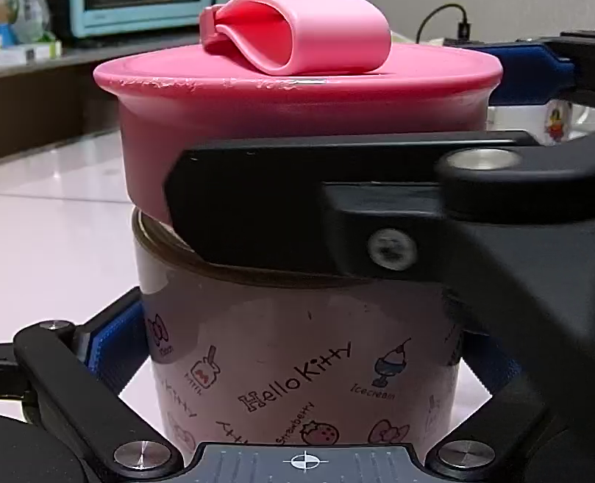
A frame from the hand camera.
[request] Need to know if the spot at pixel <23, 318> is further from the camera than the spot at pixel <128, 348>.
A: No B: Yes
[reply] B: Yes
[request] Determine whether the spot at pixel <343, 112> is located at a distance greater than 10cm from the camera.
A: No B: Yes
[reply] A: No
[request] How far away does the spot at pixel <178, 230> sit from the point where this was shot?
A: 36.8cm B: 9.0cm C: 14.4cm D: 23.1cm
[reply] B: 9.0cm
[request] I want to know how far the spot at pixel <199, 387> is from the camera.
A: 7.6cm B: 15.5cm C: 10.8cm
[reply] C: 10.8cm
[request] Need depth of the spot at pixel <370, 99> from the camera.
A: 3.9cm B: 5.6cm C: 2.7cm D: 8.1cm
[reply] D: 8.1cm
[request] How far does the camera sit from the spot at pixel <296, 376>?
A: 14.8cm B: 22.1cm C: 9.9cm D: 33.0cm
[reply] C: 9.9cm
